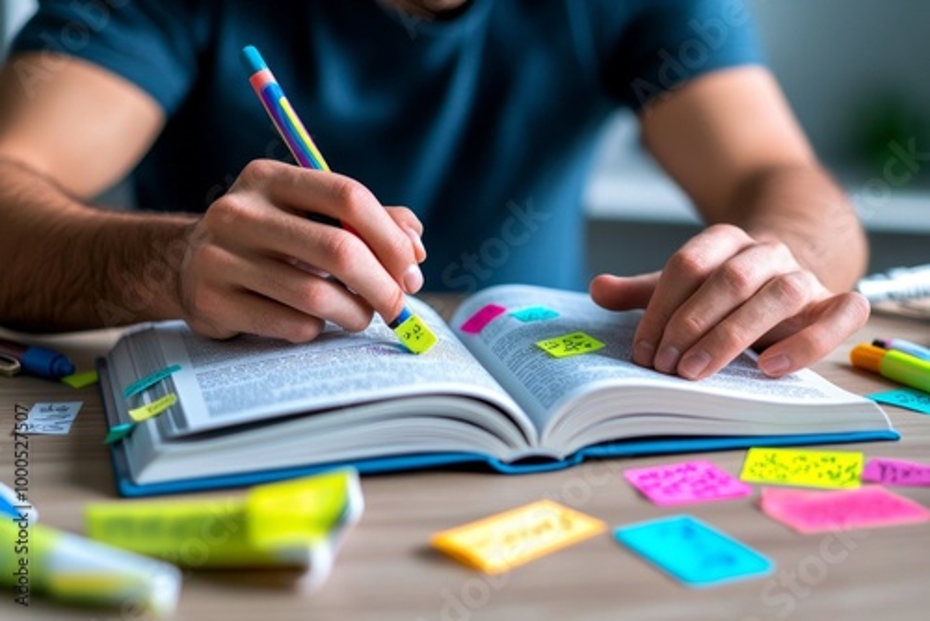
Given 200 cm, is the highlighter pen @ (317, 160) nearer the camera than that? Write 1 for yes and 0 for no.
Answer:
1
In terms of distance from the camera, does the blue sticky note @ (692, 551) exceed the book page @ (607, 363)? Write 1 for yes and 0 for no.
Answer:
0
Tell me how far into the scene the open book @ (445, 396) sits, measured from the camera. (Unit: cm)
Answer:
70.7
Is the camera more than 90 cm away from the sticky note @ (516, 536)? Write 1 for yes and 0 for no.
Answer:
0
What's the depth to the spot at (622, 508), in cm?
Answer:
68.1
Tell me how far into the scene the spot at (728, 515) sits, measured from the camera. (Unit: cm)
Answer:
67.6
